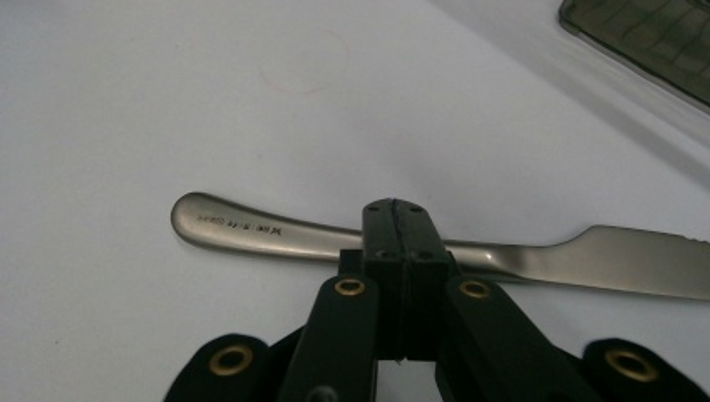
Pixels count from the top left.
the depth at the knife at pixel (468, 252)? Round it. -> 0.10 m
please estimate depth for point (285, 163)
Round it. -> 0.13 m
Depth to point (133, 372), please. Round it. -> 0.10 m
How far off is point (195, 215) from whoever took this picture? Round it. -> 0.12 m
Relative to the camera, is point (677, 218) farther off than point (332, 272)? -> Yes
Find the depth of point (144, 309). Round it. -> 0.11 m
Say the depth of point (551, 193). Round it. -> 0.12 m
